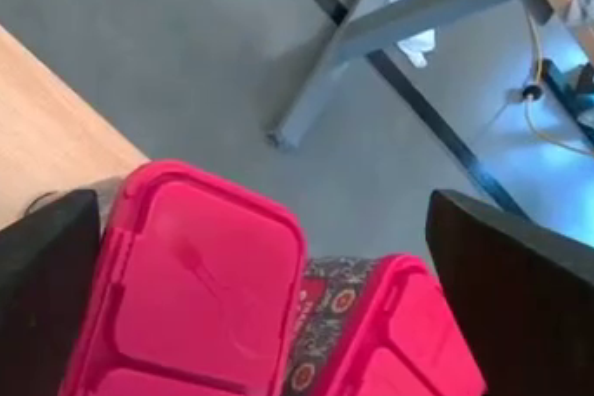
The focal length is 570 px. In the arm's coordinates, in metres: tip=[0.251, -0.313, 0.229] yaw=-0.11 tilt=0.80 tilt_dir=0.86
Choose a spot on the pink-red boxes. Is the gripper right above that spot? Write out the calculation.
Pink-red boxes: at (184, 297)
Going straight down, the gripper lands at: (243, 218)
Error right in the image ≈ -0.011 m
Error up in the image ≈ -0.015 m
Image right, in the arm's axes = (cos(yaw), sin(yaw)) = (cos(-0.11), sin(-0.11)) = (0.994, -0.110)
Image up, in the arm's axes = (-sin(yaw), cos(yaw)) = (0.110, 0.994)
Move = error right · image right + error up · image up = -0.011 · (0.994, -0.110) + (-0.015) · (0.110, 0.994) = (-0.013, -0.014) m
Target = tip + move = (0.251, -0.313) + (-0.013, -0.014) = (0.238, -0.327) m
Distance to move = √((-0.013)² + (-0.014)²) = 0.019 m
Lined up (within 0.02 m)? 0.019 < 0.02, so yes
